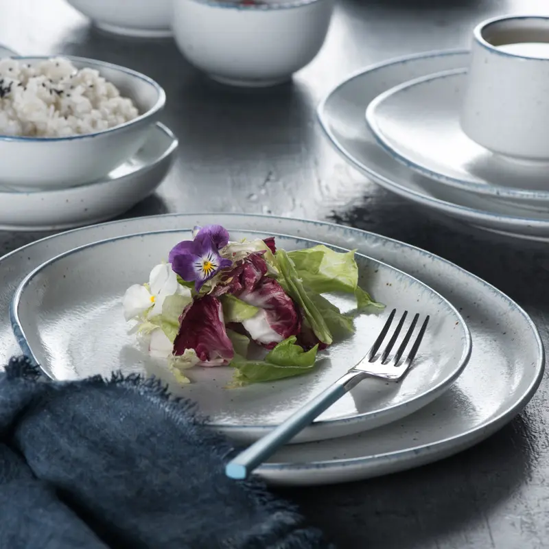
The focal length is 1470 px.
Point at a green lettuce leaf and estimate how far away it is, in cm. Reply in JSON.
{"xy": [302, 297], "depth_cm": 75.9}
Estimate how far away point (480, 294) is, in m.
0.792
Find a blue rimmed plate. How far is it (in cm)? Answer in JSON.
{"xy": [104, 342], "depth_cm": 74.7}
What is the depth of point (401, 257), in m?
0.833
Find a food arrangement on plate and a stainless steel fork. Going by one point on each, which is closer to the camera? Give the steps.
Food arrangement on plate: pixel (243, 305), depth ≈ 73.8 cm
Stainless steel fork: pixel (336, 392), depth ≈ 66.5 cm
Compare the depths: 66.5 < 73.8
Answer: stainless steel fork
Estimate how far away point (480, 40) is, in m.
0.936
